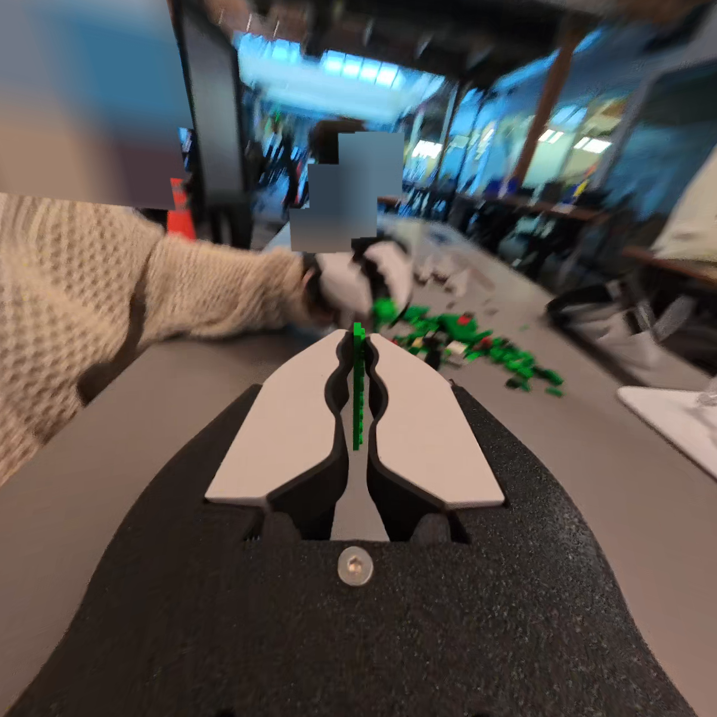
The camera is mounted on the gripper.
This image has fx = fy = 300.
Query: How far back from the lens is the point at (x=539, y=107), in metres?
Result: around 4.05 m
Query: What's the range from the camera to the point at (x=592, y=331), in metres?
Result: around 0.53 m
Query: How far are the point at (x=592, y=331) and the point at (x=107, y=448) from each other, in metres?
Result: around 0.68 m
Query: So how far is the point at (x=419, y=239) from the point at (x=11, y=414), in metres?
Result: around 1.22 m
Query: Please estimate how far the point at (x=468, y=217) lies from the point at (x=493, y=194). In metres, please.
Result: around 1.10 m
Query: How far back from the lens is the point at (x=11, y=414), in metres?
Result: around 0.21 m
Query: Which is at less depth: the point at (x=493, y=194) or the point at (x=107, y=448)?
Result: the point at (x=107, y=448)
